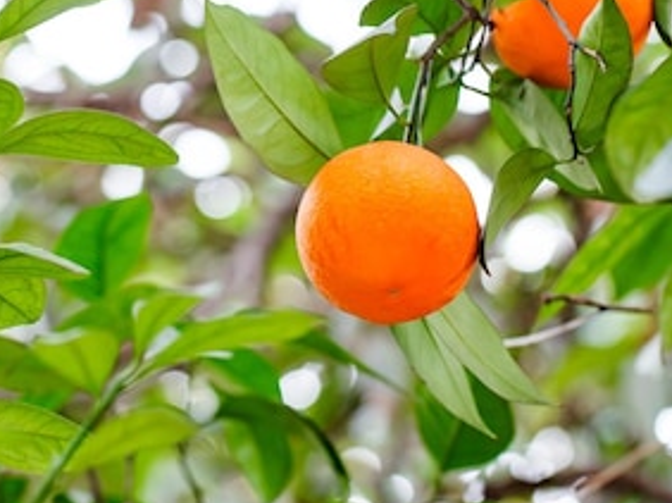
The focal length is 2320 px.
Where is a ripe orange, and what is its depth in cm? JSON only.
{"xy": [387, 232], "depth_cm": 89.0}
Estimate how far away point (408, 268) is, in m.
0.903
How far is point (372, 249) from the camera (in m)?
0.891
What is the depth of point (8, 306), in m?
0.930
